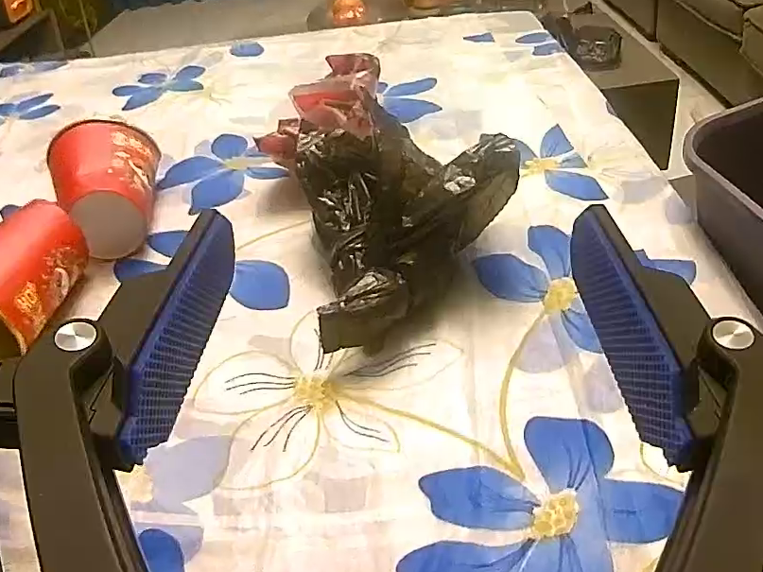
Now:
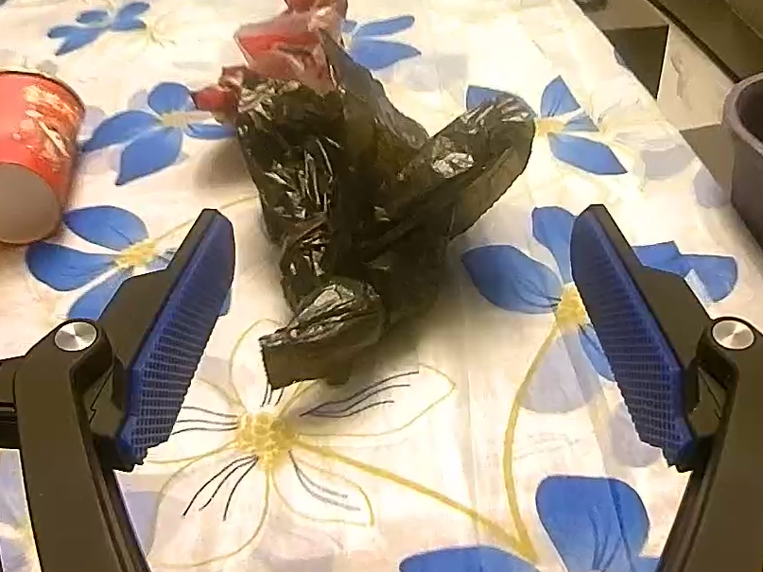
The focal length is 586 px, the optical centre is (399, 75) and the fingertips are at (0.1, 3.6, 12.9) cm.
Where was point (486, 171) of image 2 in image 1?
[485, 189]
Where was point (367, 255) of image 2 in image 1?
[396, 252]
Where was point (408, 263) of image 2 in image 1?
[427, 259]
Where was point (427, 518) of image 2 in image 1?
[441, 447]
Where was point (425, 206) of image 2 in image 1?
[440, 214]
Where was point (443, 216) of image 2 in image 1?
[454, 223]
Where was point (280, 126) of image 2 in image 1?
[329, 162]
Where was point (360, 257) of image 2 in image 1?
[391, 254]
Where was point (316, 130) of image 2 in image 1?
[357, 165]
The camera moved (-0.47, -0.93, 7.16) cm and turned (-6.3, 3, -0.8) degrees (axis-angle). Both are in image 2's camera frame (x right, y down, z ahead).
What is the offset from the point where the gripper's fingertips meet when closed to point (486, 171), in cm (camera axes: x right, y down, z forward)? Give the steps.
Same point in image 1: (485, 189)
Lens distortion: small
Without the rotation = (485, 189) rotated by (6.3, -3, 0.8) degrees = (452, 124)
Shift in y = 124 - 171 = -47 px
Pixels from centre = 124 - 75 = 49 px
Depth = (focal length * move down - pixels from centre * move ahead) / shift = (586 * (-0.93) - 49 * 7.16) / (-47) = (-544.98 - 350.84) / (-47) = -895.82 / (-47) = 19.1 cm
Right of the camera = (x - centre x) * depth / focal length = (486 - 399) * 19.1 / 586 = 2.8 cm
Down from the camera = (y - centre y) * depth / focal length = (171 - 75) * 19.1 / 586 = 3.1 cm
From the fingertips = (right, down, depth) - fingertips = (2.8, 3.1, 19.1) - (0.1, 3.6, 12.9) = (2.7, -0.5, 6.2) cm
Would closing now pinch that exact spot? no
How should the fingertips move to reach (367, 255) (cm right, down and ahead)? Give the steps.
Same point in image 1: (396, 252)
Lens distortion: small
Without the rotation = (396, 252) rotated by (6.3, -3, 0.8) degrees = (364, 184)
Shift in y = 184 - 255 = -71 px
Pixels from centre = 184 - 75 = 109 px
Depth = (focal length * move down - pixels from centre * move ahead) / shift = (586 * (-0.93) - 109 * 7.16) / (-71) = (-544.98 - 780.44) / (-71) = -1325.42 / (-71) = 18.7 cm
Right of the camera ≈ -1.1 cm
Down from the camera ≈ 5.9 cm
From the fingertips = (right, down, depth) - fingertips = (-1.1, 5.9, 18.7) - (0.1, 3.6, 12.9) = (-1.2, 2.3, 5.8) cm
Would closing now pinch that exact spot? no
